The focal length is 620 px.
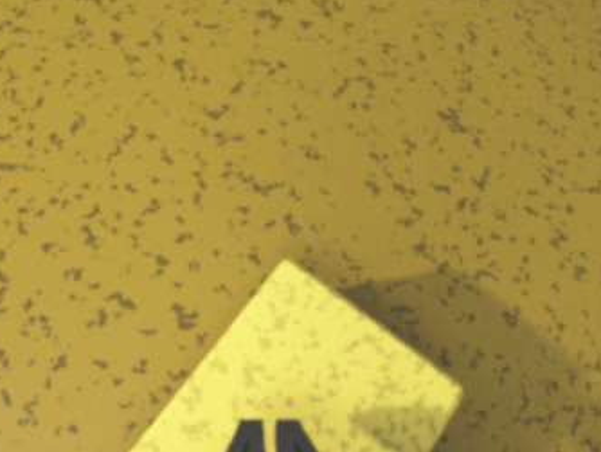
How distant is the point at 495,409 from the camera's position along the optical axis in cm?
18.3

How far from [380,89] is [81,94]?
0.109 meters

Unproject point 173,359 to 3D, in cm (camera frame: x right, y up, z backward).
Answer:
(-3.6, -3.8, -17.2)

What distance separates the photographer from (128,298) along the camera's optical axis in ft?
0.581

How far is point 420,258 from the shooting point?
0.200 meters

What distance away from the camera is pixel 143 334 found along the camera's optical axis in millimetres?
173

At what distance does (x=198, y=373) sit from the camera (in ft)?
0.455

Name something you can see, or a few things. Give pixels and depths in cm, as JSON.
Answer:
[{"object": "sponge", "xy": [270, 375], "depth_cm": 14.1}]

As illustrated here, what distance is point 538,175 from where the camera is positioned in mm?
225

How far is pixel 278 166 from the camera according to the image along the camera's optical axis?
0.674 ft

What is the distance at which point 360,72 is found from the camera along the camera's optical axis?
0.230 metres

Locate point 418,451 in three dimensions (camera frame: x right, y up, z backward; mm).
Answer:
(29, -53, -139)
